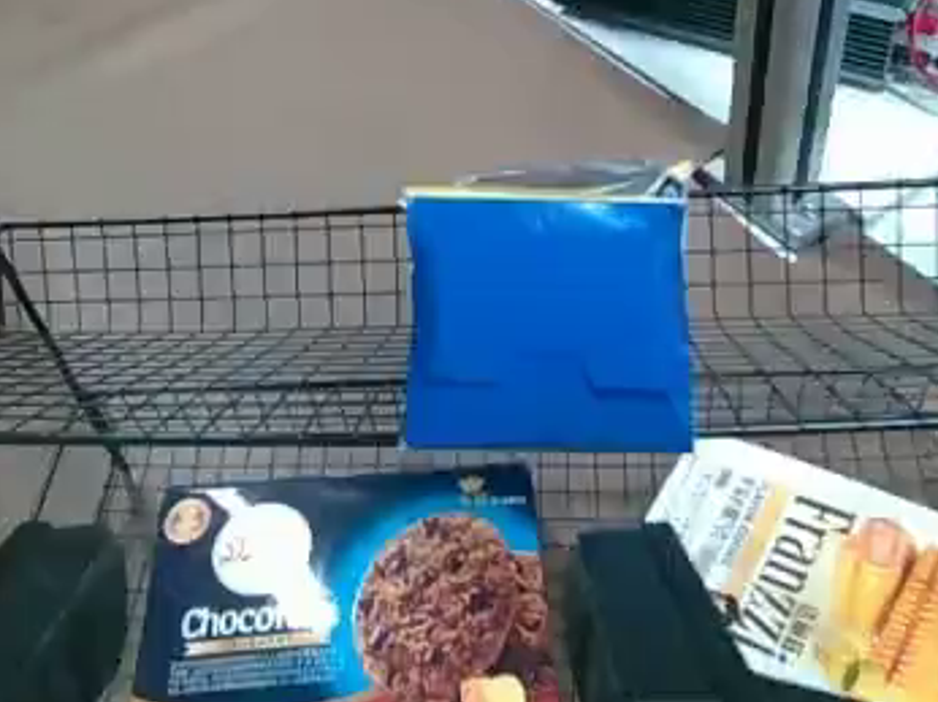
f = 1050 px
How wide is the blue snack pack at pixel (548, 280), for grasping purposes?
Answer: 53 mm
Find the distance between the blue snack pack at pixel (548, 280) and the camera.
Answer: 208 mm
